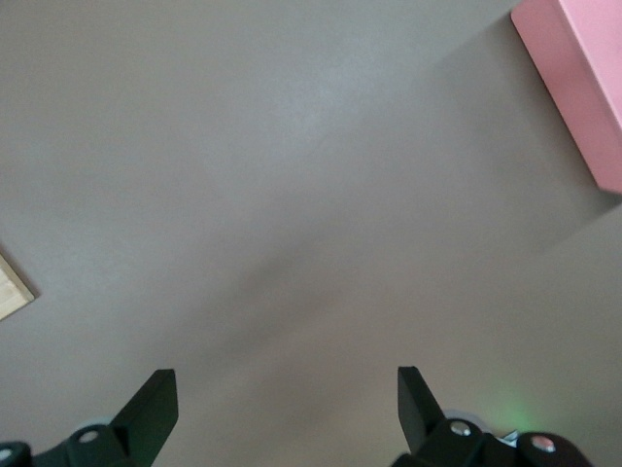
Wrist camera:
Where along the depth axis is the point at (x=414, y=139), counting from the camera in millimeters? Reply in plain English.
Answer: It's roughly 542 millimetres from the lens.
the depth at the point at (x=51, y=385) in millimeters? Reply in plain English.
Answer: Around 593 millimetres.
How long would a straight line from the point at (x=156, y=250) to the point at (x=10, y=205) be in millimeters? Reply in plain English.
Answer: Close to 216 millimetres.
What's the z-distance of the point at (x=439, y=50) from the camera in millimeters? Reply in plain English.
Answer: About 519 millimetres.
Estimate depth: the point at (x=157, y=193). Use millimeters. Reply in plain English.
Answer: Maybe 542 millimetres.
What's the depth to the point at (x=296, y=293) in millimeters? Reply in plain English.
Answer: The point at (x=296, y=293) sits about 580 millimetres away.
